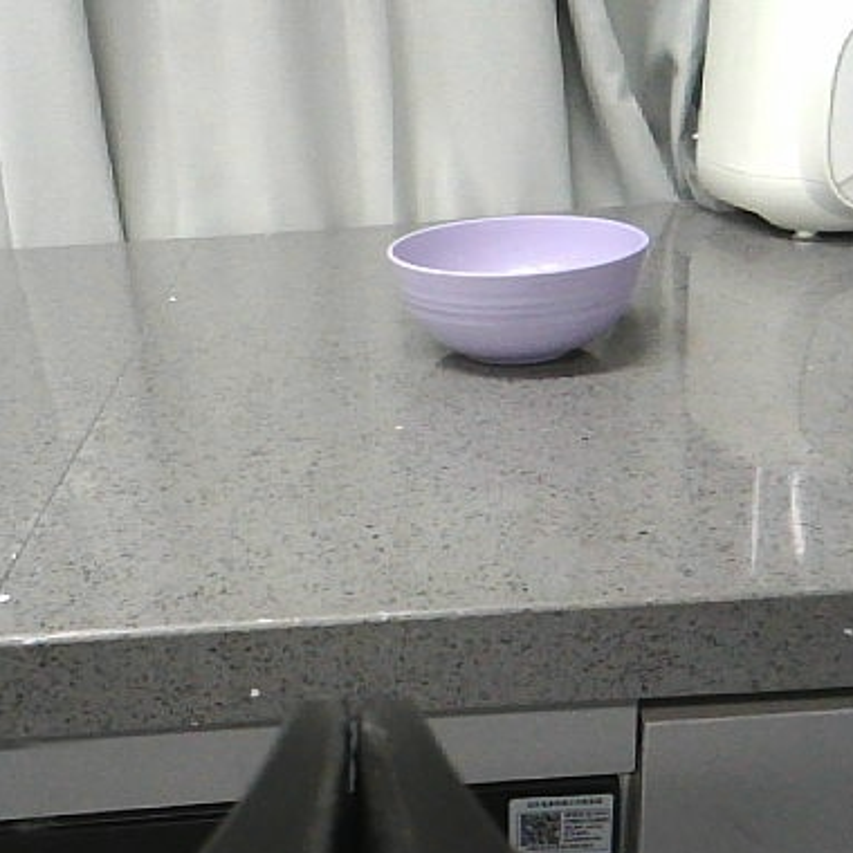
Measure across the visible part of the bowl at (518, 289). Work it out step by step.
True size ≈ 11.6 cm
Edges: (400, 289), (634, 289)
Size in pixels = 634 - 400 = 234 px
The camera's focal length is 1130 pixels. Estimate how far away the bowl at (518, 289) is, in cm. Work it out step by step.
Distance from the camera = focal length × true size / size in pixels = 1130 × 11.6 / 234 = 56.0 cm
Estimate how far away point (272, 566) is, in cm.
40.8
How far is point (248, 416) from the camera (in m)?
0.552
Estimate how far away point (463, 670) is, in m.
0.381
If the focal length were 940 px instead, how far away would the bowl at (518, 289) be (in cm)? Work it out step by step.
Distance from the camera = focal length × true size / size in pixels = 940 × 11.6 / 234 = 46.6 cm
